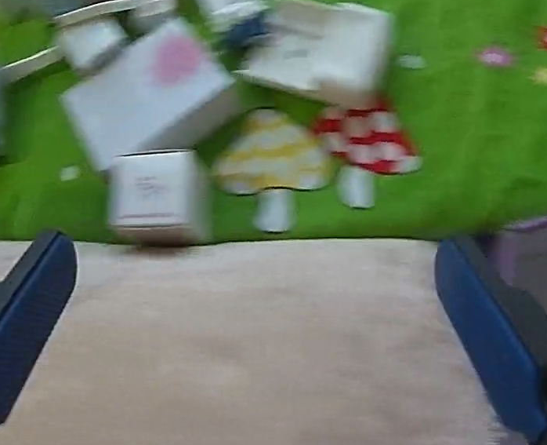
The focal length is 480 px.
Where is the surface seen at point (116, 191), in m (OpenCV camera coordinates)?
(-0.080, -0.014, 0.239)

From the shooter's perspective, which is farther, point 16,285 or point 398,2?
point 398,2

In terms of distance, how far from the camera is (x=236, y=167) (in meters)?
0.28

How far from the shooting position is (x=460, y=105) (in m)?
0.26

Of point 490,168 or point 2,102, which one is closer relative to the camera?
point 490,168

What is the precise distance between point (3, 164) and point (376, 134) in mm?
254

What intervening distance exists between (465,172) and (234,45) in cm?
16.0

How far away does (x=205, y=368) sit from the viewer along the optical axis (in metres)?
0.17

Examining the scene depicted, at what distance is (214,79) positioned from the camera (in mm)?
254

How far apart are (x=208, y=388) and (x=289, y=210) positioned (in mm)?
122

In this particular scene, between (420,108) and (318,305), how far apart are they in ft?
0.46

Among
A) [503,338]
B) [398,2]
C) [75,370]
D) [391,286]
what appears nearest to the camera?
[503,338]

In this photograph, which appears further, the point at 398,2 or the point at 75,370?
the point at 398,2

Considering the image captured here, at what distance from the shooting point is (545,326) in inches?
3.19

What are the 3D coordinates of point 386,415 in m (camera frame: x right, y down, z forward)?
(0.040, 0.071, 0.162)

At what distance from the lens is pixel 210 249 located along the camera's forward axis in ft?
0.80

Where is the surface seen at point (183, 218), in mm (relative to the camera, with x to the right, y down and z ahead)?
(-42, -1, 229)

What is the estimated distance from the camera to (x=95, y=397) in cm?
16.6

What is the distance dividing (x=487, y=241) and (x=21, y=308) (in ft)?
0.76

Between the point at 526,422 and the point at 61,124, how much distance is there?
31.8 cm

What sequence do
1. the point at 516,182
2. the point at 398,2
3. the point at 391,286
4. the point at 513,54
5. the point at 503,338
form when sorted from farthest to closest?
the point at 398,2 > the point at 513,54 > the point at 516,182 > the point at 391,286 > the point at 503,338

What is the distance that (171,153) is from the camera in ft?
0.79

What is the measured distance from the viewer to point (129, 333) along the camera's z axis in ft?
0.62
